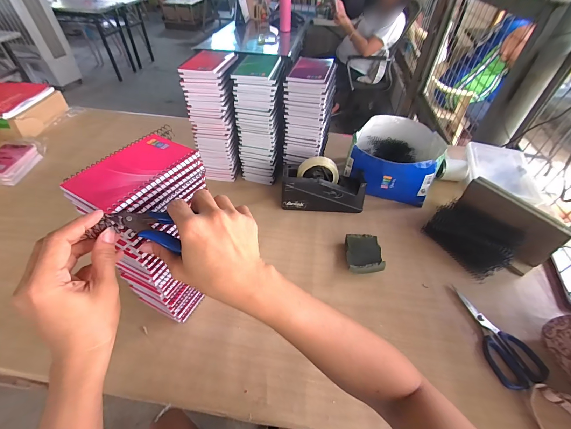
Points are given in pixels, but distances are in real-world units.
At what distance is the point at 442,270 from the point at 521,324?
163 millimetres

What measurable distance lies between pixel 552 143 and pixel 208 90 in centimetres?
99.2

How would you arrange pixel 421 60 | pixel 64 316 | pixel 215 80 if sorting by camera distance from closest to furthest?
1. pixel 64 316
2. pixel 215 80
3. pixel 421 60

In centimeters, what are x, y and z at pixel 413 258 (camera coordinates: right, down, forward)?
(29.4, 10.2, 61.2)

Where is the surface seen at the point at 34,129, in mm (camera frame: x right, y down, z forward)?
(-873, -297, 929)

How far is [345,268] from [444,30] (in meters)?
1.788

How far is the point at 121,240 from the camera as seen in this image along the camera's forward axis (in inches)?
12.81

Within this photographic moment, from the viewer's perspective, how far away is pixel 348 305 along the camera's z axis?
521 millimetres

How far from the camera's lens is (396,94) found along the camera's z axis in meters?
2.549

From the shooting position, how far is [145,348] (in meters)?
0.457

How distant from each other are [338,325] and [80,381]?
0.785ft

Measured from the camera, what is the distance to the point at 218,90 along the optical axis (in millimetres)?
607

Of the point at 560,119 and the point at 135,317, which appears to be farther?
the point at 560,119

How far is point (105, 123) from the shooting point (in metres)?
1.040

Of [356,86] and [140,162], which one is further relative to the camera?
[356,86]

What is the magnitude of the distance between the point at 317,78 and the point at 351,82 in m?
2.321

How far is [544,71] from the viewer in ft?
2.625

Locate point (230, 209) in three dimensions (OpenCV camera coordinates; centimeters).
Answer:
(-5.7, -0.5, 27.5)

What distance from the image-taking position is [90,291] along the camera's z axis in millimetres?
240

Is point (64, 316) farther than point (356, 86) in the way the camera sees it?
No

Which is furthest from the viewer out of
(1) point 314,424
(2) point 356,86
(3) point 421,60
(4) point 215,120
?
(2) point 356,86

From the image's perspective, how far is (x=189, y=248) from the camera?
9.62 inches

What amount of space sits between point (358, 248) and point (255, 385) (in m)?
0.336
